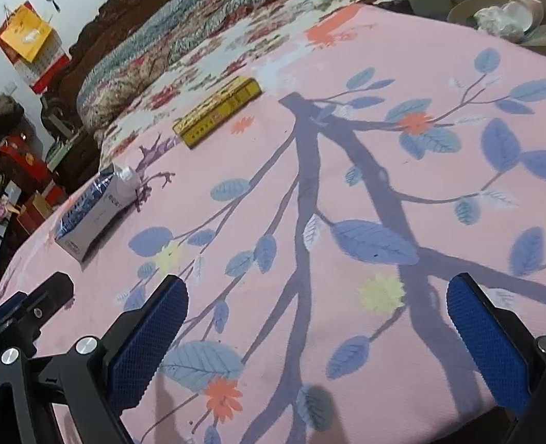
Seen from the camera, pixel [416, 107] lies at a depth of 23.2 cm.
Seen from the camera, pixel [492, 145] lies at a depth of 17.3 cm.
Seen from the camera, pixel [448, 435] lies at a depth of 10.5 cm.
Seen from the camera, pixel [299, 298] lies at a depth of 18.5 cm.
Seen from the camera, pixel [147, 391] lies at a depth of 19.7 cm.
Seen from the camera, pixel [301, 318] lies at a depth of 17.7 cm.
